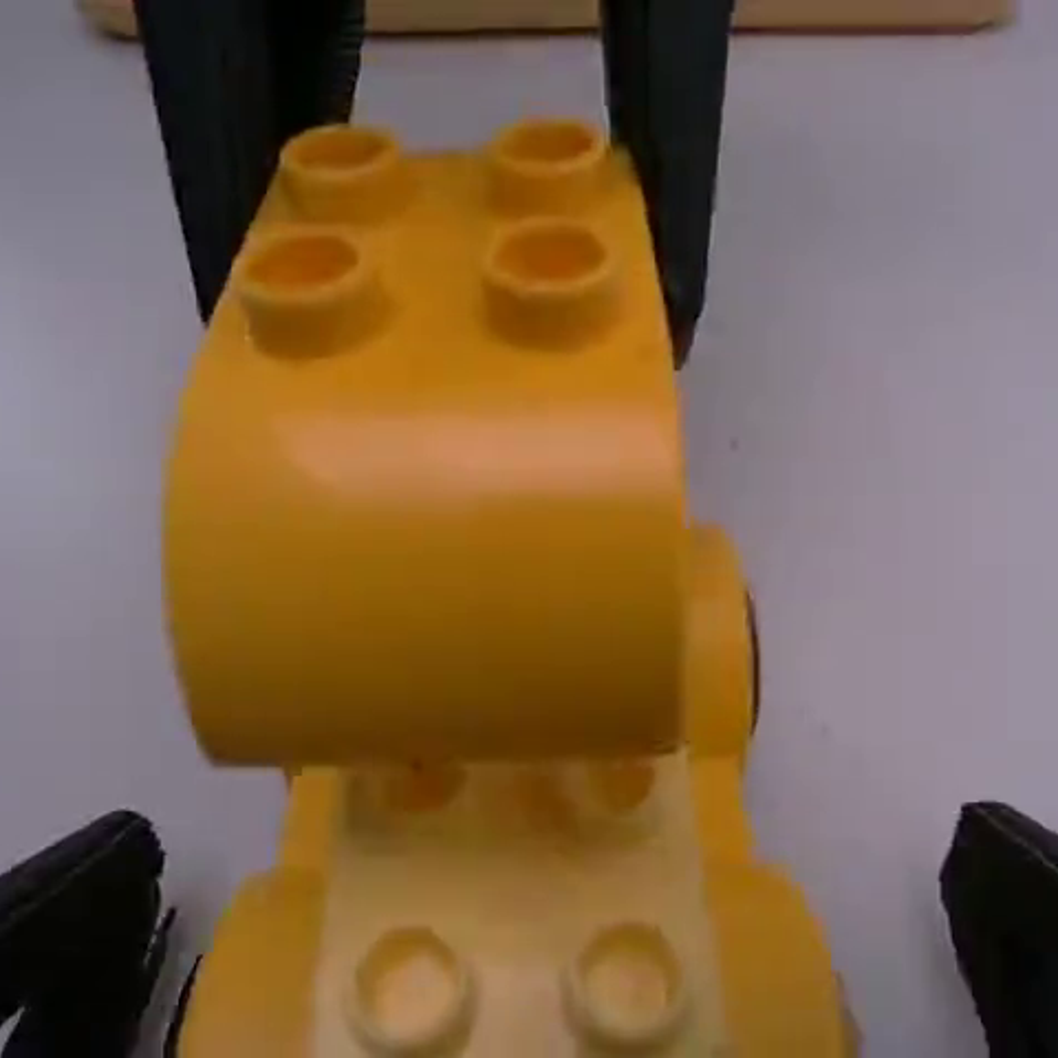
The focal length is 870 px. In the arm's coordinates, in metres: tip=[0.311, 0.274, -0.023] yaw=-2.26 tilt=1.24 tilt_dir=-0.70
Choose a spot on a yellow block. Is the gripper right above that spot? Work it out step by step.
Yellow block: at (428, 530)
Where the gripper would land: (557, 856)
Offset right in the picture ≈ -0.009 m
Offset up in the picture ≈ -0.006 m (measured parallel to the ground, though from here the point appears above the landing spot)
Picture right, in the arm's axes = (cos(yaw), sin(yaw)) = (cos(-2.26), sin(-2.26)) = (-0.636, -0.772)
Picture up, in the arm's axes = (-sin(yaw), cos(yaw)) = (0.772, -0.636)
Move = offset right × picture right + offset up × picture up = -0.009 × (-0.636, -0.772) + (-0.006) × (0.772, -0.636) = (0.001, 0.011) m
New position = tip + move = (0.311, 0.274) + (0.001, 0.011) = (0.312, 0.285) m
Distance to move = √(0.001² + 0.011²) = 0.011 m
Lined up (within 0.02 m)? 0.011 < 0.02, so yes
